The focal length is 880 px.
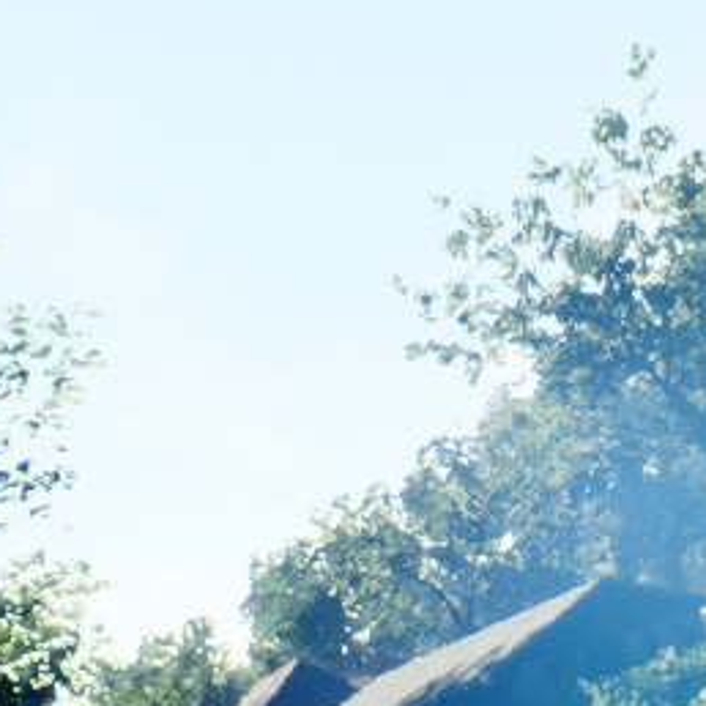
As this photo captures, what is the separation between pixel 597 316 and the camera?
3558 cm

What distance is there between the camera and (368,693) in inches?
1770

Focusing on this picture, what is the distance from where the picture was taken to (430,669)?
38.5 m

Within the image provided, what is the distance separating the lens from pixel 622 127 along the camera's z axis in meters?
34.2

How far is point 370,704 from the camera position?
132 ft
